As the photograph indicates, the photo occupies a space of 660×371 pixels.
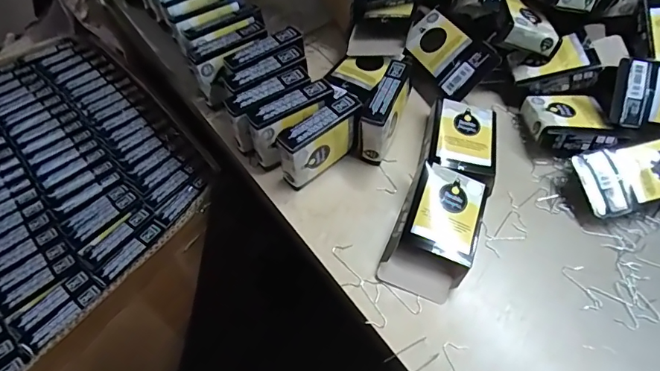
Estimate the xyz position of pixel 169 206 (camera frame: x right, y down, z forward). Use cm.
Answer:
(-15.4, 2.0, 43.7)

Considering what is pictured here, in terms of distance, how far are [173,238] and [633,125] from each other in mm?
416

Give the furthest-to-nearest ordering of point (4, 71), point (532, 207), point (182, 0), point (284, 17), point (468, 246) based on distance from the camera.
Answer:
point (4, 71)
point (284, 17)
point (182, 0)
point (532, 207)
point (468, 246)

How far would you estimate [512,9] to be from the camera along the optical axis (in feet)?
1.342

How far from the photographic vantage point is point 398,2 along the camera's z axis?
0.440 metres

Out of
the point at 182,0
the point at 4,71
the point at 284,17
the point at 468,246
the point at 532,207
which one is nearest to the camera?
the point at 468,246

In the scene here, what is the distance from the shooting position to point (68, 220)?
435 mm

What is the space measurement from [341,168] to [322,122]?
2.35 inches

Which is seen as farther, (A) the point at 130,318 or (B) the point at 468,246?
(A) the point at 130,318

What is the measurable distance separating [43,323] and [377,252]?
28.3 centimetres

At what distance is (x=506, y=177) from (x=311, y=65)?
0.698 feet

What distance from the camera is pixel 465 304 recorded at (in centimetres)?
33.4

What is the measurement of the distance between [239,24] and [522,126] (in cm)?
27.5

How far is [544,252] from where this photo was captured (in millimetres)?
358

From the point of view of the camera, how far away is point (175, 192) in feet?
1.467

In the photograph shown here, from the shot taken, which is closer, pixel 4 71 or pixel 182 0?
pixel 182 0

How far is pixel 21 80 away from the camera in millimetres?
560

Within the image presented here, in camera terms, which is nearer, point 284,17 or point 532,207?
point 532,207

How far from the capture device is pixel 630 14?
1.401 feet

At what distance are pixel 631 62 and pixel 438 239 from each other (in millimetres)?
223

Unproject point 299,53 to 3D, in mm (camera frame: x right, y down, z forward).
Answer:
(-26, -115, 398)

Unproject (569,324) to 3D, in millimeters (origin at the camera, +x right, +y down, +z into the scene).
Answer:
(172, 100, 329)

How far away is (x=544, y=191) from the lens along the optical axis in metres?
0.387
